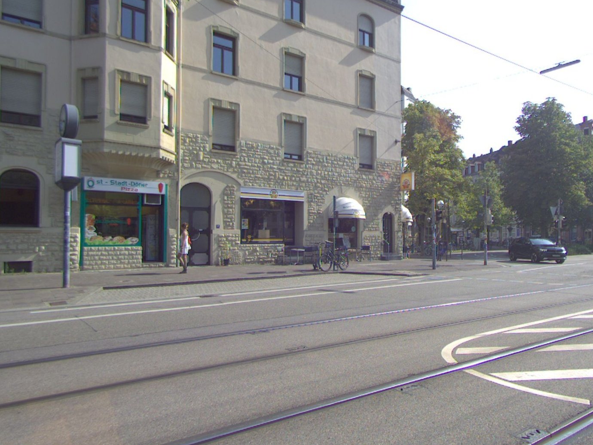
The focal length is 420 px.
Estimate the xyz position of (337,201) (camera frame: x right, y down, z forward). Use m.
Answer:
(2.25, -1.07, 22.79)

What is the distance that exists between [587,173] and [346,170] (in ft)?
88.8

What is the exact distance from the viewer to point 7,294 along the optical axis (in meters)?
11.5

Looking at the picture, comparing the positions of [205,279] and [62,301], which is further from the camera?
[205,279]

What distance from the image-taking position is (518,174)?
36.5 metres

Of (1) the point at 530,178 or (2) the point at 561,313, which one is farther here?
(1) the point at 530,178

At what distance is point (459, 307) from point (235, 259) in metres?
13.2

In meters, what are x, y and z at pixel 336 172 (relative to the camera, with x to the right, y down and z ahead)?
(2.23, -2.69, 23.48)

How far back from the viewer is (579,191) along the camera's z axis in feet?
129

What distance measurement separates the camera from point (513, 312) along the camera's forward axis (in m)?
7.70

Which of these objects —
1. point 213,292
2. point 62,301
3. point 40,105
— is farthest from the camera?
point 40,105

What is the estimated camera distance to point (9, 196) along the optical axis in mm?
21052

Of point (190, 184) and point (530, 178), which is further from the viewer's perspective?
point (530, 178)

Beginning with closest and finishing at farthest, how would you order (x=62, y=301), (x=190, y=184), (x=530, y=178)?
(x=62, y=301) → (x=190, y=184) → (x=530, y=178)

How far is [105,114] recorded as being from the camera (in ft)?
53.7

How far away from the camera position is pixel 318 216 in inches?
898

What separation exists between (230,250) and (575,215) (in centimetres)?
3793

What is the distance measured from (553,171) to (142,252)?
32.8 m

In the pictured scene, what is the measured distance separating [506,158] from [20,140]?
3444 centimetres

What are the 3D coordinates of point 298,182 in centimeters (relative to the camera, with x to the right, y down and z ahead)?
(15, -200, 2218)

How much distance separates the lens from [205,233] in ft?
64.1

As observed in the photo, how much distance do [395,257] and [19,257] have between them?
60.5ft

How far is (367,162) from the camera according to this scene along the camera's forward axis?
2500cm
